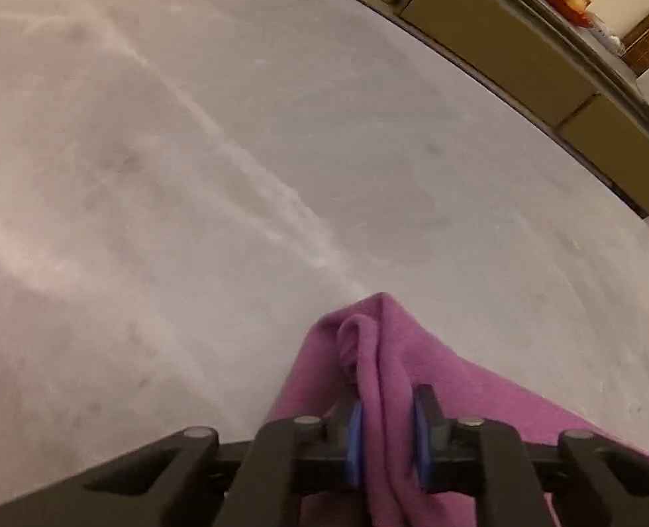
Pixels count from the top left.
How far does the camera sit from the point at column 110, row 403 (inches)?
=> Roughly 5.7in
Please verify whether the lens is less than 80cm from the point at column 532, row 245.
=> Yes
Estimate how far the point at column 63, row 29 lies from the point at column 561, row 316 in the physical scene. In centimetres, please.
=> Roughly 35.2cm
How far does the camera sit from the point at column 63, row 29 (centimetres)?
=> Roughly 21.6cm
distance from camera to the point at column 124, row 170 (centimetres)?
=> Roughly 19.4cm
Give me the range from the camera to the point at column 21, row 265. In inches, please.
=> Roughly 6.0in
